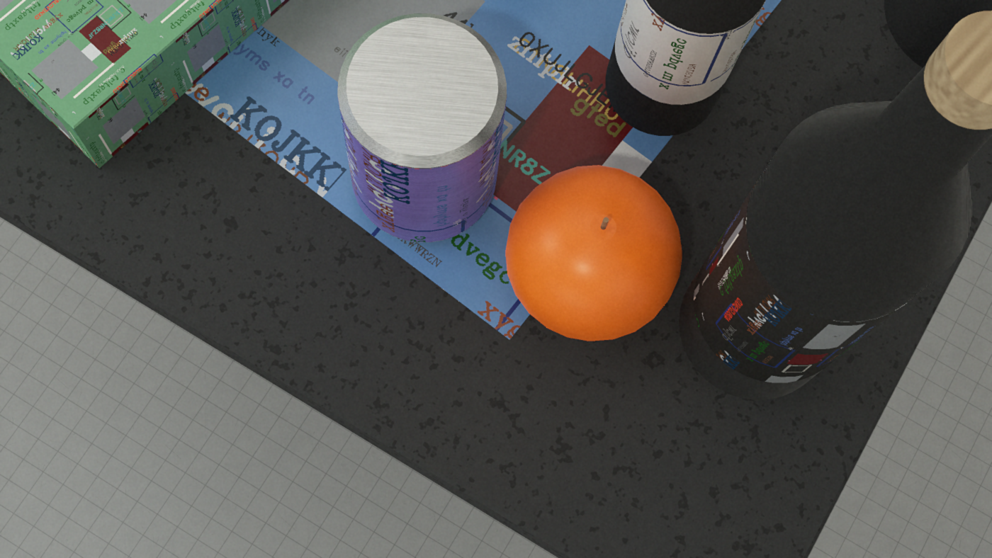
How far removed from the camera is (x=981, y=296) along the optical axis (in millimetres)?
1585

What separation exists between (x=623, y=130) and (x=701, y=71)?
8.1 cm

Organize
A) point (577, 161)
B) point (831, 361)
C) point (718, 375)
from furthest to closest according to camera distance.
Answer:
point (577, 161) → point (718, 375) → point (831, 361)

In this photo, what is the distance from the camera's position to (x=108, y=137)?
2.162 ft

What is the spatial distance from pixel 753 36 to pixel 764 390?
0.20m

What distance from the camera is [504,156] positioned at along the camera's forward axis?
688 millimetres

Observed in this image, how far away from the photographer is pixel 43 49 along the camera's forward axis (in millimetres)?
637

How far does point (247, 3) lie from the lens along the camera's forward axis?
673 millimetres

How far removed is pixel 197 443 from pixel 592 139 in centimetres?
92.5

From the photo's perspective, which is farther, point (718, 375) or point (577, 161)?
point (577, 161)

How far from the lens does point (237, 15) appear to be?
67.3 cm

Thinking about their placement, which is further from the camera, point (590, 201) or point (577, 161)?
point (577, 161)

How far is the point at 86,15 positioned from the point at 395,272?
195 mm

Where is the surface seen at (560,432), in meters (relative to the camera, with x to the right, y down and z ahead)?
(0.032, 0.075, 0.648)

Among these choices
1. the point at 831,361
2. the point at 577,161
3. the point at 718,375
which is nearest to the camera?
the point at 831,361

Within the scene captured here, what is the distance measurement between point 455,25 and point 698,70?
4.66 inches

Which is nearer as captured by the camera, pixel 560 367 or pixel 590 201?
pixel 590 201

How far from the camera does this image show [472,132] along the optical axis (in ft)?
1.88

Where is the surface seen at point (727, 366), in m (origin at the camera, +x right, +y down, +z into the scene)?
(0.108, 0.041, 0.622)

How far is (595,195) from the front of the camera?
603 mm

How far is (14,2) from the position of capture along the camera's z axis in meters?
0.64

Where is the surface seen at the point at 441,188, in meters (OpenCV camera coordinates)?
(-0.025, -0.041, 0.596)

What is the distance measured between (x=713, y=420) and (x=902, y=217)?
227mm
